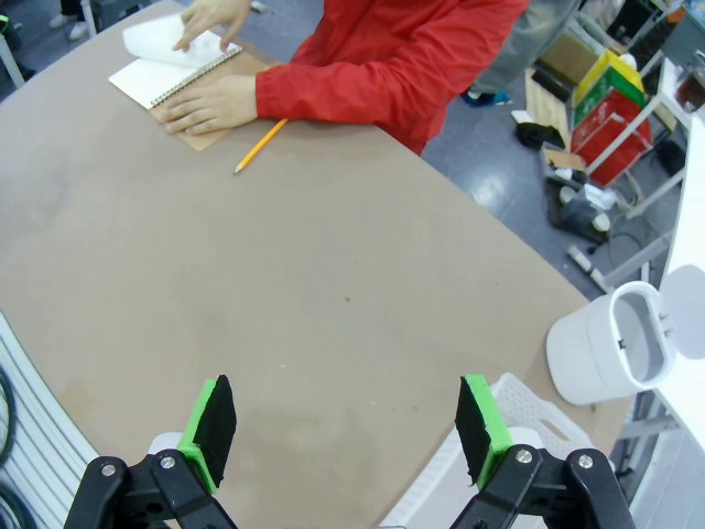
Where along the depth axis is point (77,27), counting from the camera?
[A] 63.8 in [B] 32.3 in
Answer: A
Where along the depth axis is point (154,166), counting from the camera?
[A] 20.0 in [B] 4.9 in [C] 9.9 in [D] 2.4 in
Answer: A
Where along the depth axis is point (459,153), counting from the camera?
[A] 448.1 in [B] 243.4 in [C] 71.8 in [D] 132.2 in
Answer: C
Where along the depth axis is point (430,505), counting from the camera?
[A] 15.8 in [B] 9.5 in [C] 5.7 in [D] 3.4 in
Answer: A
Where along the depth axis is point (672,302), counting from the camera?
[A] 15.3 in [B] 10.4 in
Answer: A
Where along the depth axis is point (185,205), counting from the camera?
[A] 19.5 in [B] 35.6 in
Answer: A
